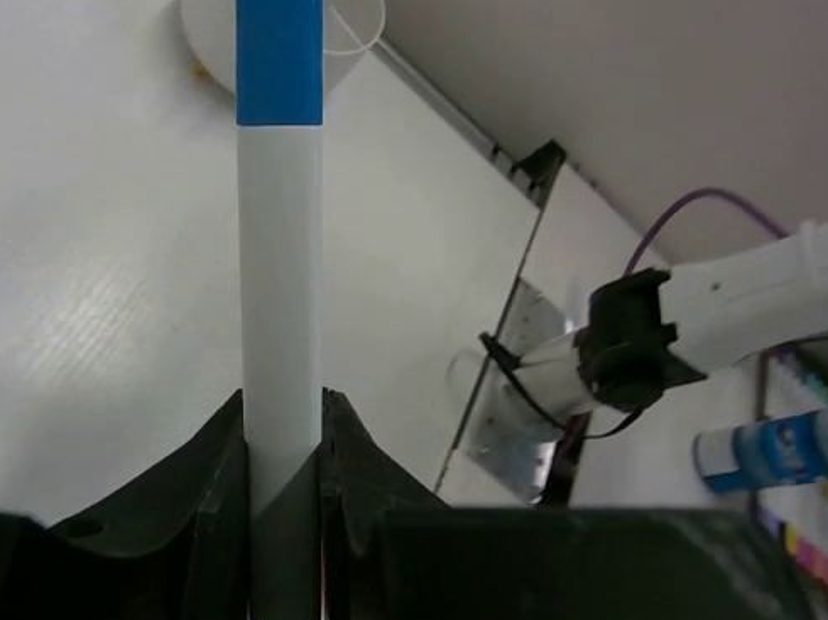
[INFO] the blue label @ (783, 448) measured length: 6 centimeters
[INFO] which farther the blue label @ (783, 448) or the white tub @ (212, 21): the blue label
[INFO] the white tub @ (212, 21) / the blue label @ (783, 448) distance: 63 centimeters
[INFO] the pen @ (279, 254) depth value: 10 centimeters
